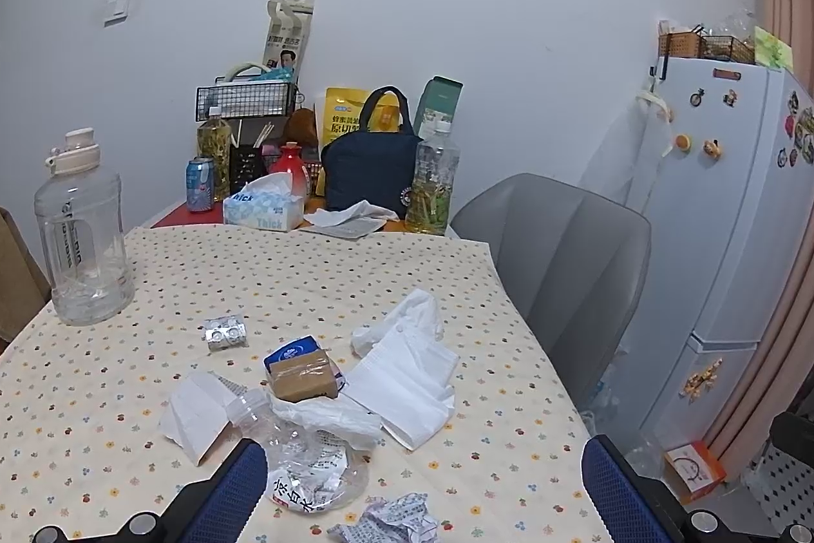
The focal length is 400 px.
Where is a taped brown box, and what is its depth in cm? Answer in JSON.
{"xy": [299, 378], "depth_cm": 28.2}
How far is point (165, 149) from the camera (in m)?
0.92
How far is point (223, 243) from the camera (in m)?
0.60
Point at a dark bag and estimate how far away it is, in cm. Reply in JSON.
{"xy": [367, 165], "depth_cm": 77.2}
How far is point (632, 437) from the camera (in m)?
1.09
